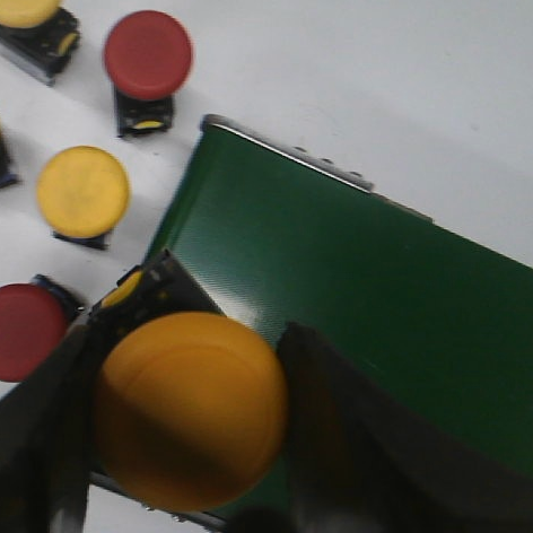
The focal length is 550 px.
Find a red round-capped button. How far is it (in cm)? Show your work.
Location: (149, 52)
Opposite edges: (104, 55), (192, 55)
Apparent span = 192 - 104 = 88 px
True span ≈ 3.7 cm
Distance from the camera = focal length * true span / apparent span = 550 * 3.7 / 88 = 23.1 cm
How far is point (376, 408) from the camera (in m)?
0.09
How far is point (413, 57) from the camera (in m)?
0.33
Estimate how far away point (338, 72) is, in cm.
32.2
